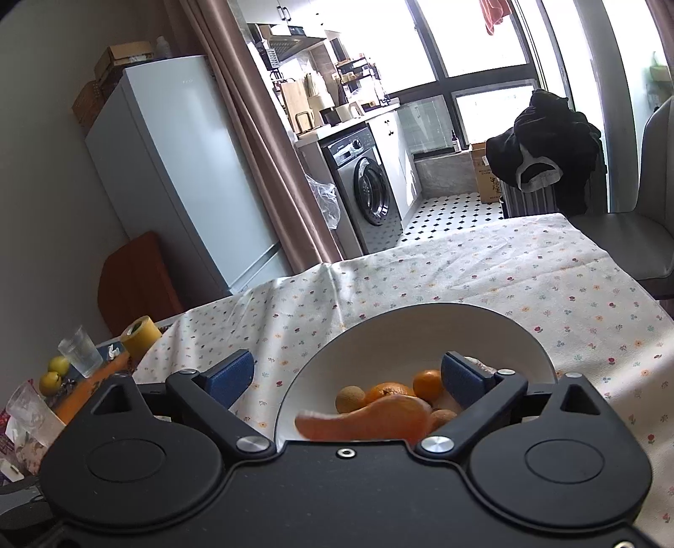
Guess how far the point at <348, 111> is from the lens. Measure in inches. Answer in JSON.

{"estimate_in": 70.7}

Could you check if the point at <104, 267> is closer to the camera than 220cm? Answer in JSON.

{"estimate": true}

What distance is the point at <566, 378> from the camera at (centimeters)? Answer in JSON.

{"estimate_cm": 7.4}

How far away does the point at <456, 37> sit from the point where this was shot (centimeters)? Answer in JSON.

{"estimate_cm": 187.5}

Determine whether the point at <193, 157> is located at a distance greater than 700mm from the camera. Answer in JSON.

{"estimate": true}

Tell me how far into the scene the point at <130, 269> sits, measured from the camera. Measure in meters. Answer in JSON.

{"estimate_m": 1.008}

